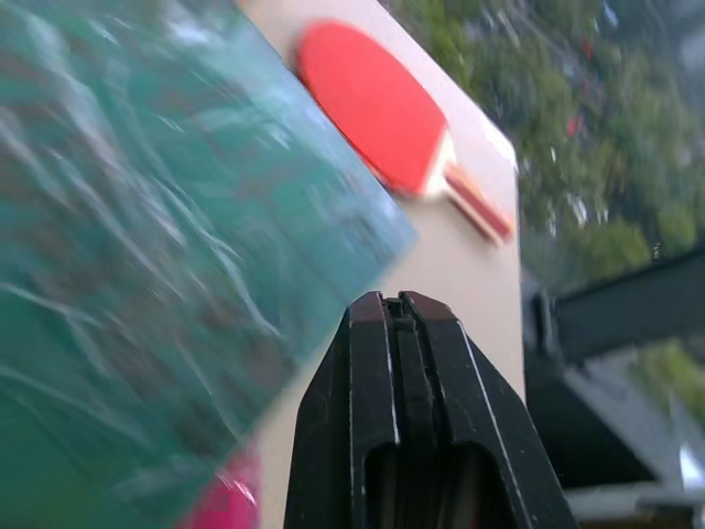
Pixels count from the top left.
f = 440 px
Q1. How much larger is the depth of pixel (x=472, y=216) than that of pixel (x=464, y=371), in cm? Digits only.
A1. 35.9

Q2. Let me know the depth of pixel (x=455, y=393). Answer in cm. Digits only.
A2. 6.2

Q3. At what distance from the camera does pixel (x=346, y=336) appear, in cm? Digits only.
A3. 7.4

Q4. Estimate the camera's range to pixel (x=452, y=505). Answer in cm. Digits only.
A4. 6.2

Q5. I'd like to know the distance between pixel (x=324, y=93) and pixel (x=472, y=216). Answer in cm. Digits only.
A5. 18.5

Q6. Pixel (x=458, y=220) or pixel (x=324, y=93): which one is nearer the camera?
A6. pixel (x=324, y=93)

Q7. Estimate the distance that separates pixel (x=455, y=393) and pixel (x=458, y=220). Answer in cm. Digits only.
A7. 37.3

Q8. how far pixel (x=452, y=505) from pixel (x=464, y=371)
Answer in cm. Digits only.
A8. 1.9

